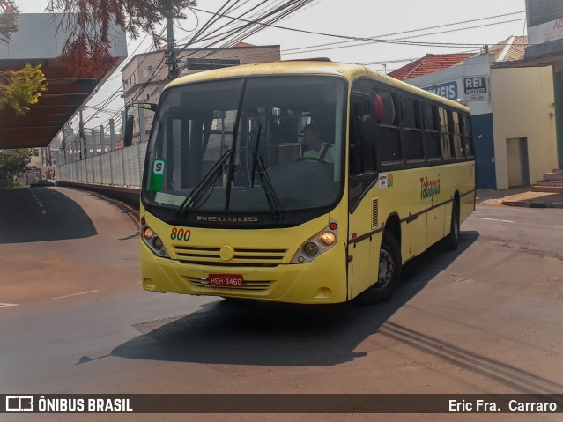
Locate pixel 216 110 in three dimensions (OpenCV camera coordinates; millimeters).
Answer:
(-733, -1129, 8093)

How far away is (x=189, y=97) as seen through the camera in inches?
327

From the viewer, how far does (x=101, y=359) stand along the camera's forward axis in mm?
7042

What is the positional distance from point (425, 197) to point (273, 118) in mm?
4187

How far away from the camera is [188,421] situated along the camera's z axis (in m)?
5.15

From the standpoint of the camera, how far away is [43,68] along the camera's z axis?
78.3 feet

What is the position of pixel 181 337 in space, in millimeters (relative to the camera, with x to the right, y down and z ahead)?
(-1085, 1371, 7781)

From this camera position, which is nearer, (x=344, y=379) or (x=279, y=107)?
(x=344, y=379)

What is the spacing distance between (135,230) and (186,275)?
1343 cm

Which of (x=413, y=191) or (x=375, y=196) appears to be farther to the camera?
(x=413, y=191)

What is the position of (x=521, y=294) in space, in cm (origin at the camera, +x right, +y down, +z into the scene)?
(316, 110, 949)

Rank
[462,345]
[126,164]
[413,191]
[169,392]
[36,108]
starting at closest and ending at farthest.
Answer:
[169,392], [462,345], [413,191], [126,164], [36,108]

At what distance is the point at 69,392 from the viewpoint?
5.98 metres

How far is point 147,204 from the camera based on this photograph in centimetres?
811

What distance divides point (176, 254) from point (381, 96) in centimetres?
339

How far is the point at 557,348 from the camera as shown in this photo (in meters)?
6.93

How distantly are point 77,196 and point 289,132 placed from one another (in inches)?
1104

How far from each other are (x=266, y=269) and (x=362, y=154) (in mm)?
1754

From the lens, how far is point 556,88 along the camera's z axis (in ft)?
95.6

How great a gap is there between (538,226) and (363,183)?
1082cm

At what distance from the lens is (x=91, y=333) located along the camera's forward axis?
329 inches

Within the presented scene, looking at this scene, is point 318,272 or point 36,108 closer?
point 318,272

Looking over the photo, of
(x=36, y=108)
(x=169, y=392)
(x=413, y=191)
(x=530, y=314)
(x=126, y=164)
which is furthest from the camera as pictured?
(x=36, y=108)
